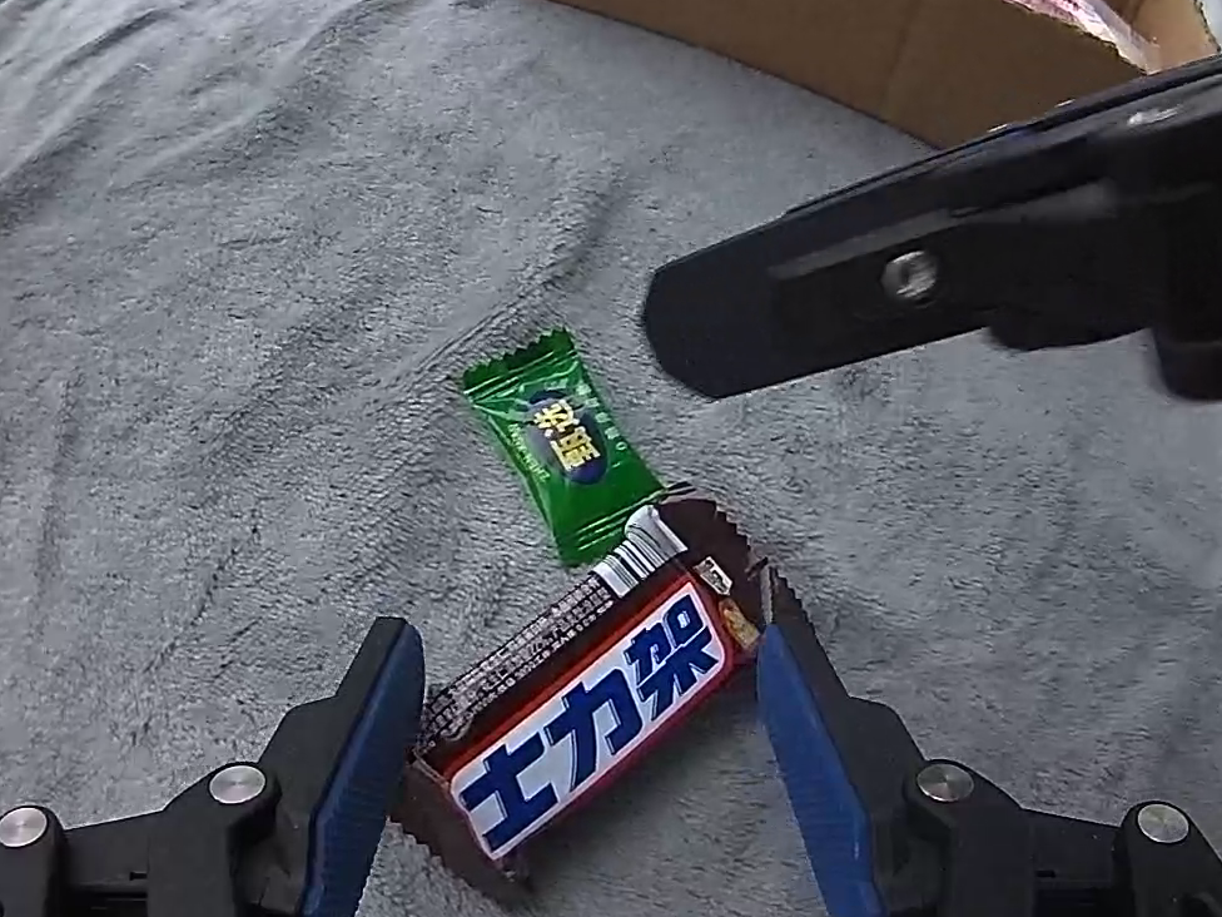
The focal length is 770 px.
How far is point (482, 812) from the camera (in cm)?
10.7
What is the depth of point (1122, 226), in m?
0.039
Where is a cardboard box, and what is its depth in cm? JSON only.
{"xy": [810, 1], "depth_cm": 19.0}
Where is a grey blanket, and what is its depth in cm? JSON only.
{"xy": [88, 420], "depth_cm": 15.1}
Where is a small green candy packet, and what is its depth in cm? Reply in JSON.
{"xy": [532, 397], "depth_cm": 15.8}
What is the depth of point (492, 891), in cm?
11.7
